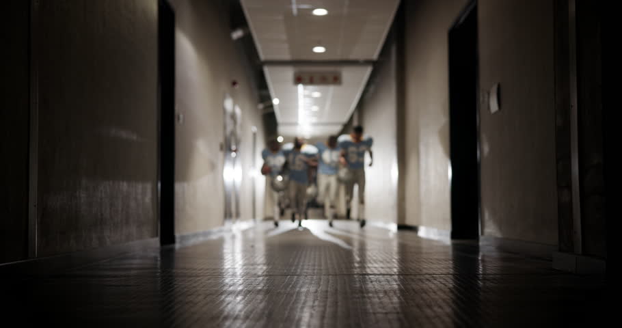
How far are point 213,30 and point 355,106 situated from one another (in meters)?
9.72

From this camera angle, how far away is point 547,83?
365cm

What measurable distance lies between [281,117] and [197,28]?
12.8 metres

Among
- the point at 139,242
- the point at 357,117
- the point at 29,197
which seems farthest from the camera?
the point at 357,117

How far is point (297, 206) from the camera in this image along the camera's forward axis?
10.8 metres

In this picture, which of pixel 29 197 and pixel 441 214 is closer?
pixel 29 197

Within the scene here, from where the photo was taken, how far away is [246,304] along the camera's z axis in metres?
2.08

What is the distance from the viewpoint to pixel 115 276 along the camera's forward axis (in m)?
2.99

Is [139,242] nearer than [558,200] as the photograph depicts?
No

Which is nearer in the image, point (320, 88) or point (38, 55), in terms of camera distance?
point (38, 55)

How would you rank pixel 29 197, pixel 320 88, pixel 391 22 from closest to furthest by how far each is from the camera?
pixel 29 197
pixel 391 22
pixel 320 88

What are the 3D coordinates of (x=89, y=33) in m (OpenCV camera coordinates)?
(-1.31, -0.77, 3.63)

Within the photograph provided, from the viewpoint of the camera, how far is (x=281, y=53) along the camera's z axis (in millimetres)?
10992

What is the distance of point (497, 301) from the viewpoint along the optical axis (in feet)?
6.94

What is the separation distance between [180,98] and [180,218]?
1.16 metres

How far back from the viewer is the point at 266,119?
61.6 ft

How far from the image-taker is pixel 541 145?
3752 millimetres

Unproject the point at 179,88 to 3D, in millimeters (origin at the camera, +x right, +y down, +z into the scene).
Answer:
(-1264, -726, 5914)

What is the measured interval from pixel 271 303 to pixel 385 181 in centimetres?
943

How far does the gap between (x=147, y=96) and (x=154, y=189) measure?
79cm

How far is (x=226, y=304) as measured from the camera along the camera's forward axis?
2084mm

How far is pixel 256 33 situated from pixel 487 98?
5.28m

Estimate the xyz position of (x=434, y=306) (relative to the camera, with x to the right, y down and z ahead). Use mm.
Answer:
(405, 468, 2020)
